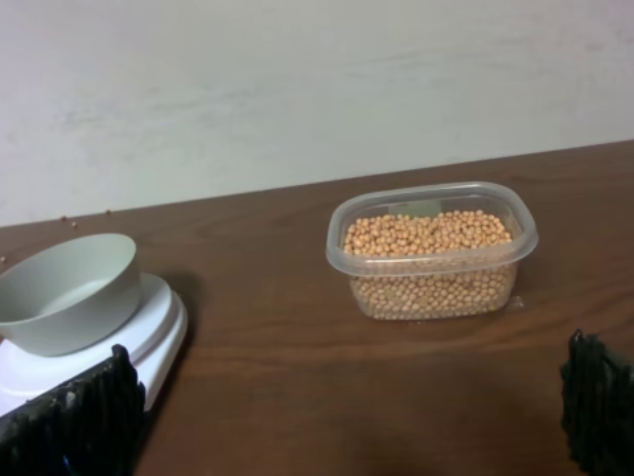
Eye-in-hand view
left or right: which way should the white scale at pixel (24, 374) move to be centred horizontally in the shot?

right

The camera is staying still. Which way should the bowl at pixel (74, 311) move so it's centred from side to side in the photo?

right

Can you tell me whether moving the gripper 10 cm forward would bring its fingertips beyond the white scale at pixel (24, 374)? Yes or no?

no

